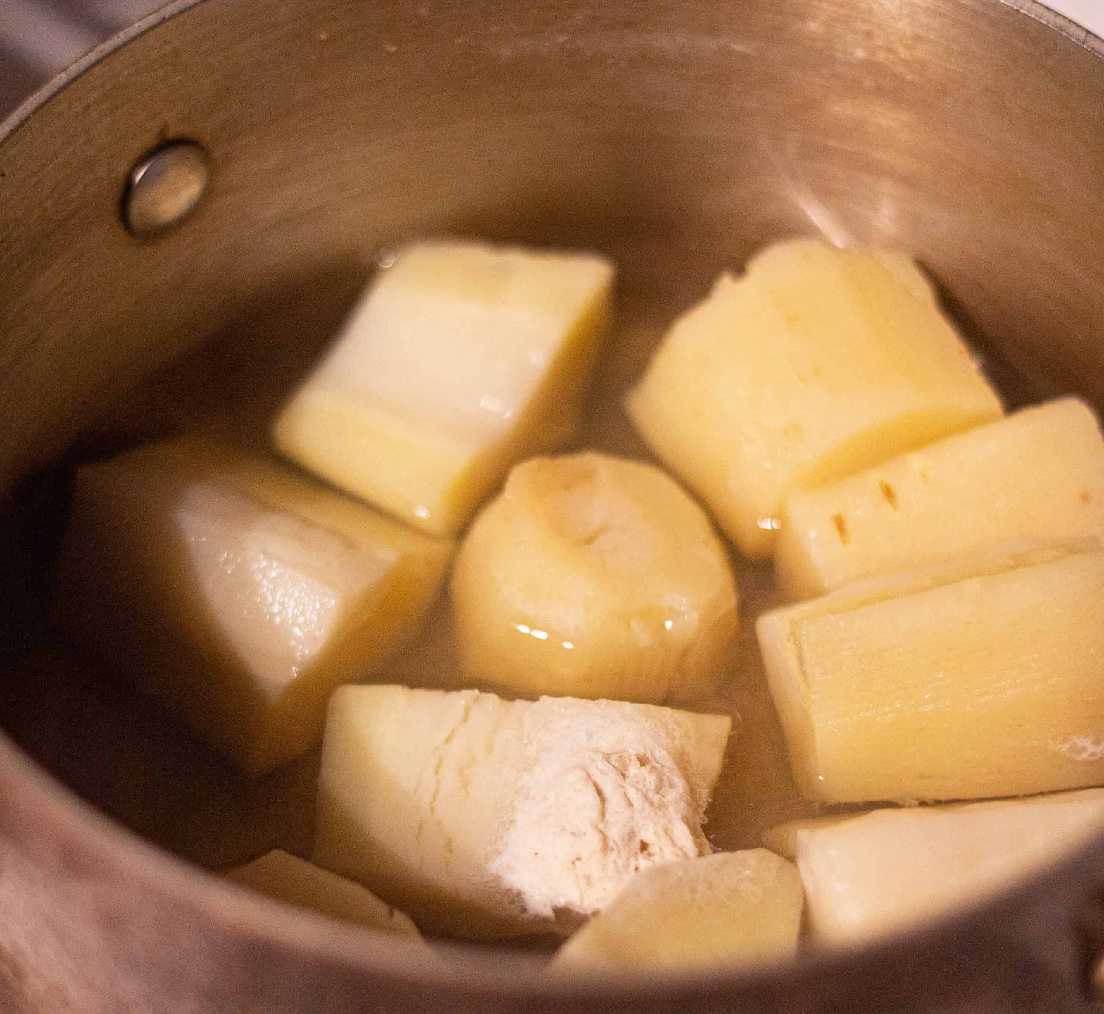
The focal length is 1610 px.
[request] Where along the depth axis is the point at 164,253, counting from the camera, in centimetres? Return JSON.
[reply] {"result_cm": 24.1}
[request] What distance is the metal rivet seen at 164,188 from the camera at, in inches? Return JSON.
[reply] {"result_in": 9.1}
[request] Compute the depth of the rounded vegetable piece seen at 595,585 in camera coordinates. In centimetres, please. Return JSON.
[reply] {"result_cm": 22.2}
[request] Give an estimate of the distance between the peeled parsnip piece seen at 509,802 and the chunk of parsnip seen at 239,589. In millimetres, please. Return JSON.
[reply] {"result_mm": 50}
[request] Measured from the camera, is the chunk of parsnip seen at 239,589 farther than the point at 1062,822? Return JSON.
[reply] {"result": true}
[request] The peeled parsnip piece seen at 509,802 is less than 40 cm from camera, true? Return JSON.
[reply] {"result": true}
